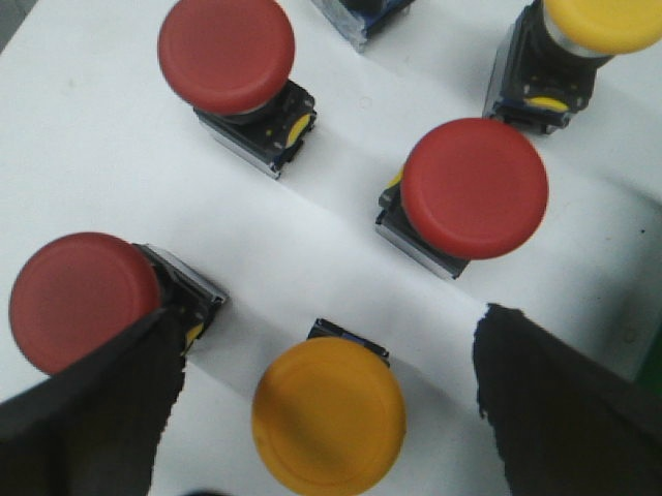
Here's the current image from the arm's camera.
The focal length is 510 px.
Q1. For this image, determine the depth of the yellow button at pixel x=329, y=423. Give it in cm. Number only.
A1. 12.4

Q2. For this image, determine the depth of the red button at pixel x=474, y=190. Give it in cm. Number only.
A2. 13.3

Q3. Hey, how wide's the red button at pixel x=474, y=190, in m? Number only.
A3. 0.038

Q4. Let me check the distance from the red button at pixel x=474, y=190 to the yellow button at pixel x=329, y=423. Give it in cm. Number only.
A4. 6.9

